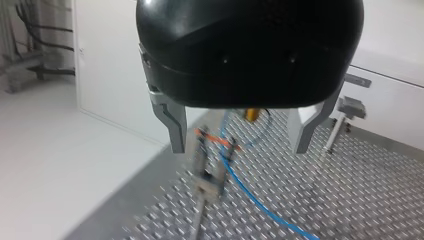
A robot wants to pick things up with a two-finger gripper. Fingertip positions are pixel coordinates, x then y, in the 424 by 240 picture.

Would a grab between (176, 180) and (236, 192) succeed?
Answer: No

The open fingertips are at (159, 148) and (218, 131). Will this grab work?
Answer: No

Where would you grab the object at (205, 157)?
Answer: [[187, 138], [245, 181]]

